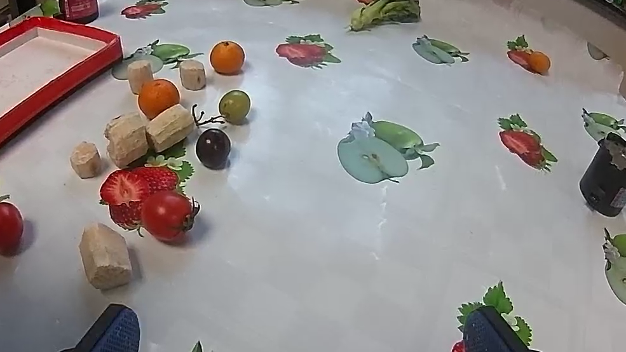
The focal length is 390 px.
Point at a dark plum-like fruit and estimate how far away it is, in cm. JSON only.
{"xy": [213, 146], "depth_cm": 27.8}
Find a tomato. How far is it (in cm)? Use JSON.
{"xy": [167, 215], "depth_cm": 22.8}
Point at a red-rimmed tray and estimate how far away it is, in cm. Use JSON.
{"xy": [11, 77], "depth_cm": 35.1}
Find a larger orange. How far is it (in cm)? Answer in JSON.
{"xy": [160, 94], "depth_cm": 30.6}
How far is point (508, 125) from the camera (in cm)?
38.8
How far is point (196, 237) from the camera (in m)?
0.247
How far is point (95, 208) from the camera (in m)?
0.252
